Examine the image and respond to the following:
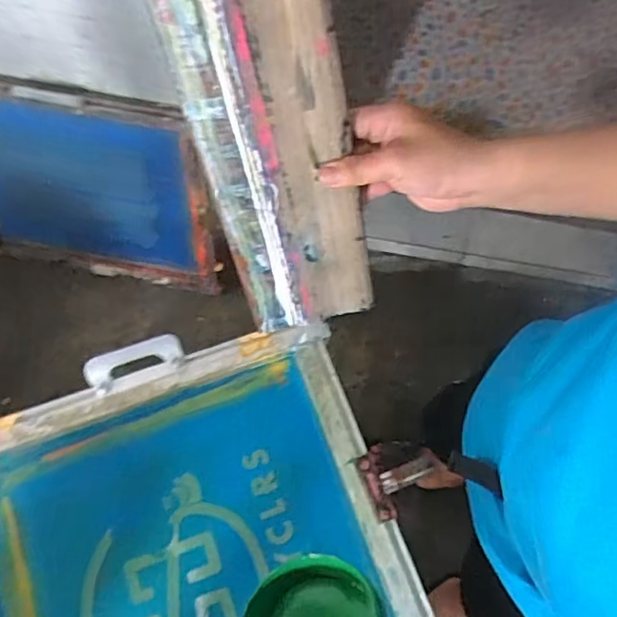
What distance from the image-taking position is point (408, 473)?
0.674 metres

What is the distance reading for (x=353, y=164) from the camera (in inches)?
18.54

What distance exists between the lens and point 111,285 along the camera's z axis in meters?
1.493

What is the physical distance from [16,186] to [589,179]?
125.1 cm

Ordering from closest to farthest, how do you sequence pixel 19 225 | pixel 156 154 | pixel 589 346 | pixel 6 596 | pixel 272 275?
1. pixel 589 346
2. pixel 272 275
3. pixel 6 596
4. pixel 156 154
5. pixel 19 225

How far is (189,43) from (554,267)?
1.275m

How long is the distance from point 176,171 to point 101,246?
0.396 metres

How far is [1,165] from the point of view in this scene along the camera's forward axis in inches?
49.63

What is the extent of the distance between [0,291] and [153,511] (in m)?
1.105

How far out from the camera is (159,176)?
1189 mm

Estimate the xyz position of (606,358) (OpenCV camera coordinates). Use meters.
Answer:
(0.200, 0.035, 0.378)

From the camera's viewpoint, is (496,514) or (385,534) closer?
(496,514)

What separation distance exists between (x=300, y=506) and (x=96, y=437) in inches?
11.03

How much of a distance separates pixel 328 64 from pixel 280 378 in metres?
0.434

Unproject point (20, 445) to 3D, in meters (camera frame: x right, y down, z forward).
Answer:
(-0.366, 0.177, 0.699)

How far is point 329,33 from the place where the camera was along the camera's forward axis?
1.374ft

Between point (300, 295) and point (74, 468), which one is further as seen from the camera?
point (74, 468)

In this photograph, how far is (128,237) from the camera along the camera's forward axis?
4.564 feet

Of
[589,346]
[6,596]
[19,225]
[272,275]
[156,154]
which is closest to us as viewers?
[589,346]

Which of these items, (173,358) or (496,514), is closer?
(496,514)

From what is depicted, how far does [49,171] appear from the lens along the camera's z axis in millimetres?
1247

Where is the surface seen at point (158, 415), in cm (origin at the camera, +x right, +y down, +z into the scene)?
(-20.0, 14.6, 73.8)

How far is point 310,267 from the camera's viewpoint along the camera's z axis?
0.544m
